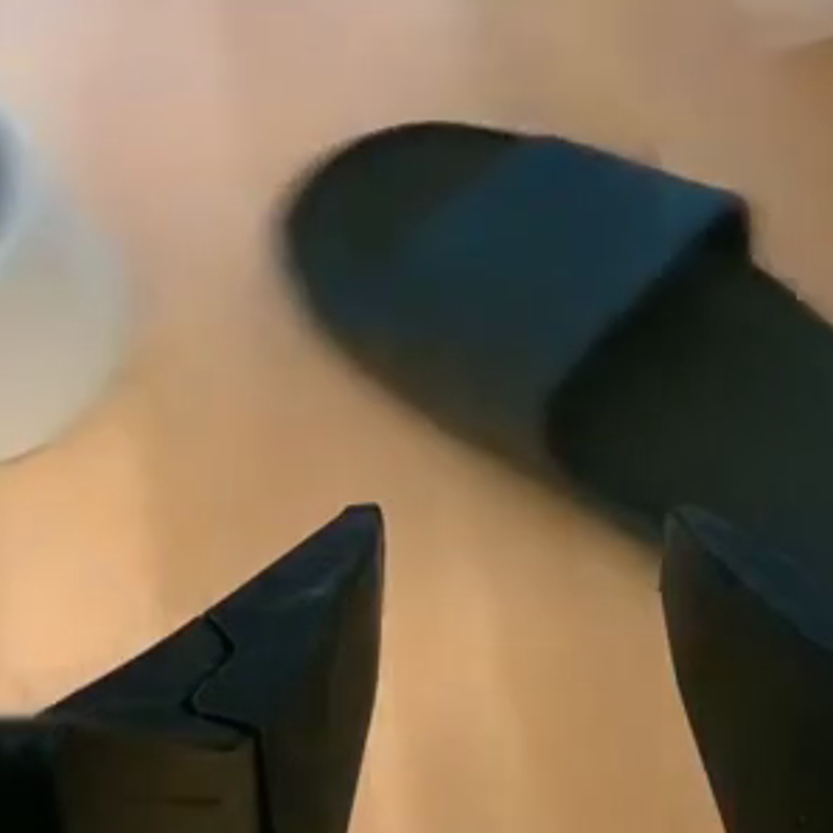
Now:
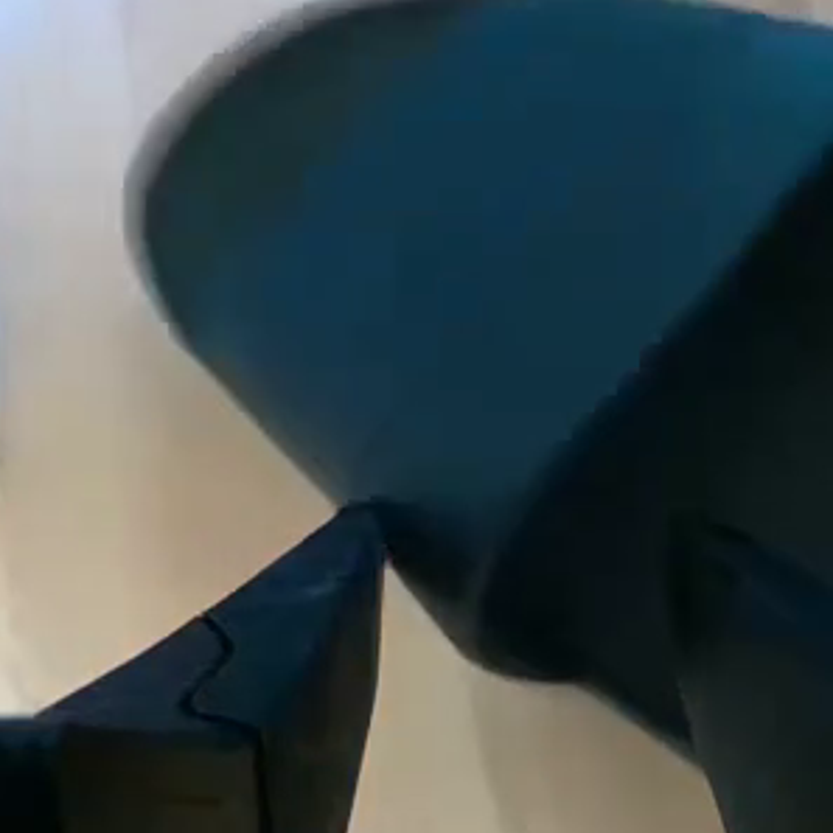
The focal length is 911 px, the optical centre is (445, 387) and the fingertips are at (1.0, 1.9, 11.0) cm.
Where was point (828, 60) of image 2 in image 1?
[686, 196]
